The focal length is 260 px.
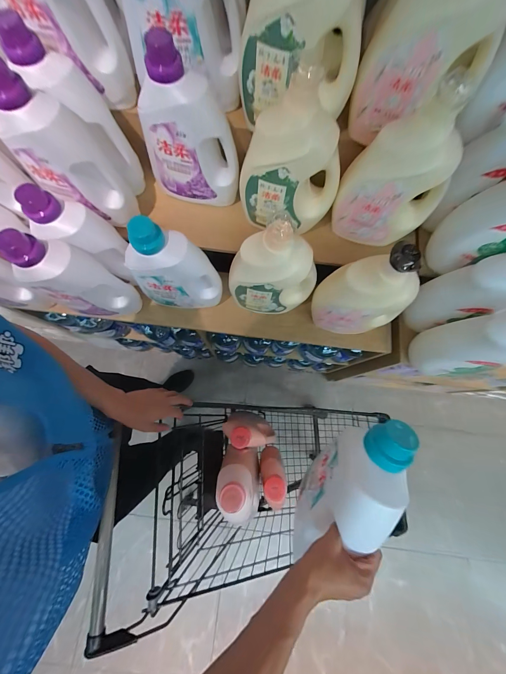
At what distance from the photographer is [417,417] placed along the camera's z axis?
1.516 metres

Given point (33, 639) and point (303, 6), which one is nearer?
point (33, 639)

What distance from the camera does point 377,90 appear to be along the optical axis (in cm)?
53.8

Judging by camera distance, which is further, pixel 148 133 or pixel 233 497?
pixel 233 497

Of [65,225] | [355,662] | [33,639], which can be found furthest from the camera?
[355,662]

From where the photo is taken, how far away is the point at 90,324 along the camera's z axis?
952 mm

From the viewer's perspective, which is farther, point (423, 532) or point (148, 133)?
point (423, 532)

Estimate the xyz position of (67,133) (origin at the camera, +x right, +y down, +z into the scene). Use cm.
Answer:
(-36.6, -40.2, 51.6)

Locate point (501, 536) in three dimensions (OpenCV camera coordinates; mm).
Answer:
(1299, 1047, 1370)

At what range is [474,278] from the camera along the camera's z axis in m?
0.608

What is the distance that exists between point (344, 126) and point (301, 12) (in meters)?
0.273

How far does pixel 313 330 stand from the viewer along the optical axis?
819 mm

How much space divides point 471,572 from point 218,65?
7.172 feet

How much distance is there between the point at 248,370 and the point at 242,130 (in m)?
1.076

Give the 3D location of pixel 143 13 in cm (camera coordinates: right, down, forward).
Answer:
(-19.7, -58.2, 47.2)

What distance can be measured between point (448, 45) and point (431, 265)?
0.420 metres

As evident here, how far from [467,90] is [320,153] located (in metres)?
0.234

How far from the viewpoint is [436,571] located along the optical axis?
1.260m

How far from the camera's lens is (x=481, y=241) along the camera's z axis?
580 millimetres

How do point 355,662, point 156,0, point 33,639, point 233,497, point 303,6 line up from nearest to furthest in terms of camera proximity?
point 33,639, point 303,6, point 156,0, point 233,497, point 355,662

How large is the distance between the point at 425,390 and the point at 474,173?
1.069 m

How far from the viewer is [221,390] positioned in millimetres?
1480

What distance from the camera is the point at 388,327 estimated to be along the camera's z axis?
827 mm
